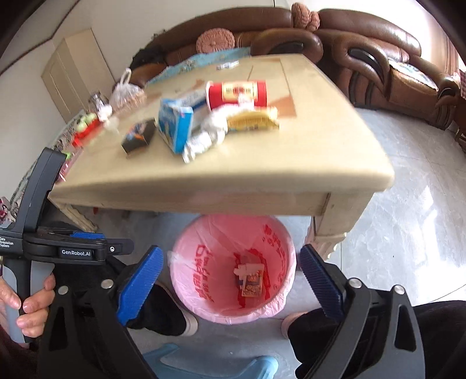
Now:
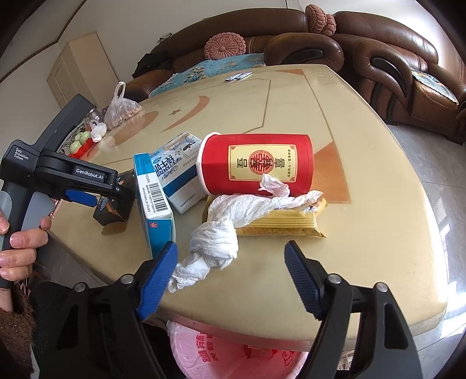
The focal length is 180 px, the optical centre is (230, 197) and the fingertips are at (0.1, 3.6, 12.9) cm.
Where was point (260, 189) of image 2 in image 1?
[238, 102]
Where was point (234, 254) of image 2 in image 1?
[225, 128]
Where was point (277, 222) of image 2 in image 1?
[248, 115]
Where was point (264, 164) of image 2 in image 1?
[240, 91]
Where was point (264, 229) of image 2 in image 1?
[241, 121]
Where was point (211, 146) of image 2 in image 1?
[213, 84]
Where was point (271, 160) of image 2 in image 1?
[243, 89]
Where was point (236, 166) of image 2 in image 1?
[226, 92]
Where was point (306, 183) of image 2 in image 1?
[264, 101]
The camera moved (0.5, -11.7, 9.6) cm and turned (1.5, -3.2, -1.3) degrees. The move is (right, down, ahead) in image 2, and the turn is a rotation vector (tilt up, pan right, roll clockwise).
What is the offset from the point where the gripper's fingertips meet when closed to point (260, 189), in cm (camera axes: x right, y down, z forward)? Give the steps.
Match in image 1: (238, 102)
Lens distortion: too large to triangulate
Depth ≈ 12.7 cm
Right of the camera = (x - centre x) · depth / focal length = (260 - 230) · 12.7 / 180 = 2.1 cm
Down from the camera = (y - centre y) · depth / focal length = (189 - 197) · 12.7 / 180 = -0.6 cm
From the fingertips = (right, down, depth) - fingertips = (2.1, -0.6, 12.7) - (0.1, 3.6, 12.9) = (2.0, -4.2, -0.2) cm
Is that point where the fingertips would close? no
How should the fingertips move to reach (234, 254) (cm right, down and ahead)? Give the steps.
Match in image 1: (225, 128)
Lens distortion: small
With the camera's turn undone = (225, 128) rotated by (-1.5, 3.2, 1.3) degrees = (237, 133)
Shift in y = 133 - 254 = -121 px
Pixels from centre = 133 - 197 = -64 px
Depth = (focal length · move down - pixels from centre · move ahead) / shift = (180 · (-11.7) - (-64) · 9.6) / (-121) = (-2106 - (-614.4)) / (-121) = -1491.6 / (-121) = 12.3 cm
Right of the camera ≈ 0.2 cm
Down from the camera ≈ 4.1 cm
From the fingertips = (right, down, depth) - fingertips = (0.2, 4.1, 12.3) - (0.1, 3.6, 12.9) = (0.1, 0.5, -0.6) cm
Is that point where the fingertips would close? yes
